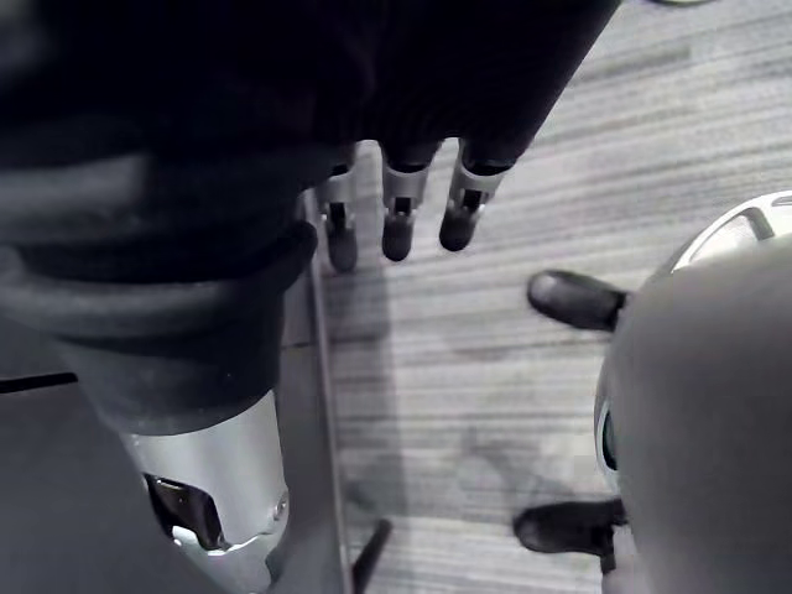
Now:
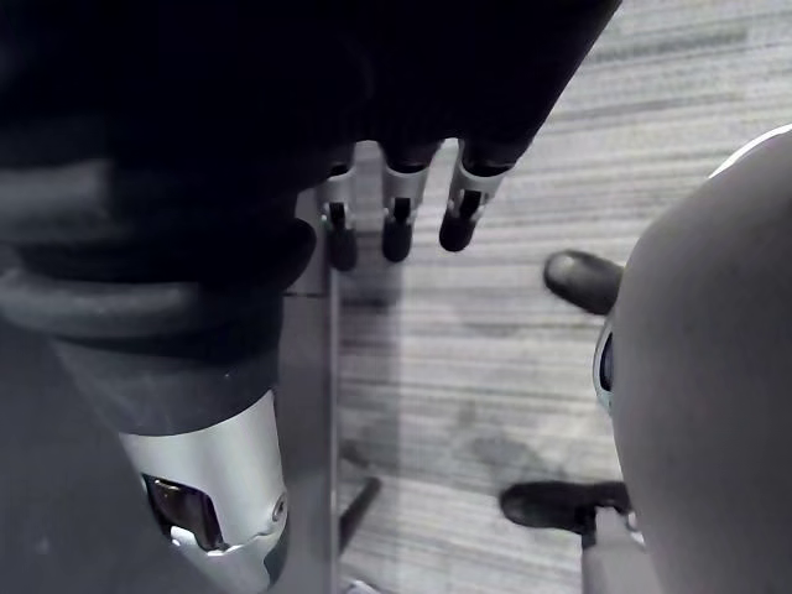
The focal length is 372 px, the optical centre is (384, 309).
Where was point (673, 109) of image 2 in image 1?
[629, 128]
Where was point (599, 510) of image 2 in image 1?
[615, 529]
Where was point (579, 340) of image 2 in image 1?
[572, 357]
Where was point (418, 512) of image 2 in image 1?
[431, 550]
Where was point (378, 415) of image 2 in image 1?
[379, 451]
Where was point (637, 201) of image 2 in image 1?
[607, 216]
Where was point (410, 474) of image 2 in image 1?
[418, 511]
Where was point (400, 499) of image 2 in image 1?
[411, 538]
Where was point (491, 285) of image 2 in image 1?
[478, 310]
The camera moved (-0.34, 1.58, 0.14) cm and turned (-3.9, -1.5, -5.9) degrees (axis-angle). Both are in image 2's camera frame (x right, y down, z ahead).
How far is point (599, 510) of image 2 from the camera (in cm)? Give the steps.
Same point in image 1: (615, 529)
Lens distortion: small
With the camera's turn undone = (615, 529) rotated by (3.9, 1.5, 5.9) degrees = (597, 521)
Shift in y = 521 - 510 = 11 px
Pixels from centre = 521 - 309 = 212 px
Depth = (focal length × move down - pixels from centre × move ahead) / shift = (372 × 1.58 - 212 × 0.14) / 11 = (587.76 - 29.68) / 11 = 558.08 / 11 = 50.7 cm
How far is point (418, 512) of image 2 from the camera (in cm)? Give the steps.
Same point in image 1: (431, 550)
Lens distortion: small
With the camera's turn undone = (431, 550) rotated by (3.9, 1.5, 5.9) degrees = (416, 520)
Shift in y = 520 - 512 = 8 px, too small to triangulate
Depth by eye ≈ 63.6 cm
